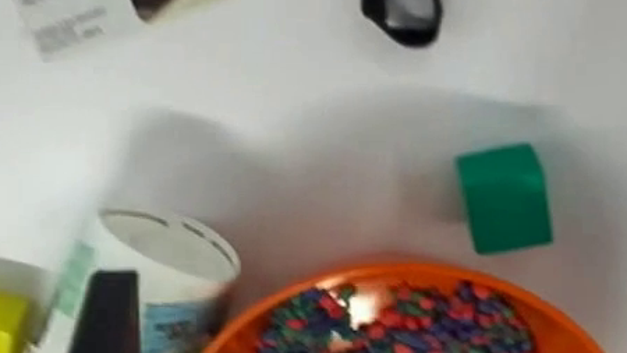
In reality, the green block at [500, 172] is 30 millimetres wide.
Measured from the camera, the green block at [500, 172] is 387 millimetres away.
